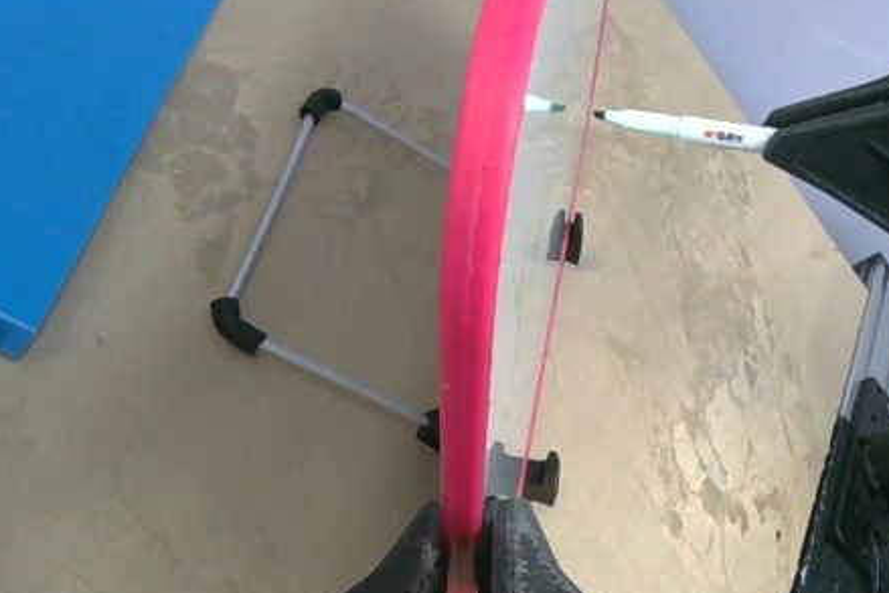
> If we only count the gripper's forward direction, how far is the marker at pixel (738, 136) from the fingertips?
21.2 centimeters more.
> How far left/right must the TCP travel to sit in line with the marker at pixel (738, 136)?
It comes to 8.9 centimeters right.
